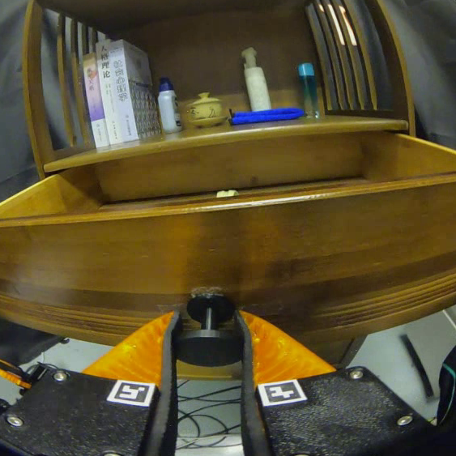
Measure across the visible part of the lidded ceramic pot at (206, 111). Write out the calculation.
Real size ≈ 8.9 cm
Edge pixels: (185, 110), (228, 110)
Size in the image = 228 - 185 = 43 px
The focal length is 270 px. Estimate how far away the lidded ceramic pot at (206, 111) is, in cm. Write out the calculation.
Depth = focal length · real size / size in the image = 270 · 8.9 / 43 = 55.9 cm
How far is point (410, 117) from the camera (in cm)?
26.2
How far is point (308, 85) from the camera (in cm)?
49.7
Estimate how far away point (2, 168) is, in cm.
75.7
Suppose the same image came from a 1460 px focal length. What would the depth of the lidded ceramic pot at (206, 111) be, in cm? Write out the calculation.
Depth = focal length · real size / size in the image = 1460 · 8.9 / 43 = 302.2 cm
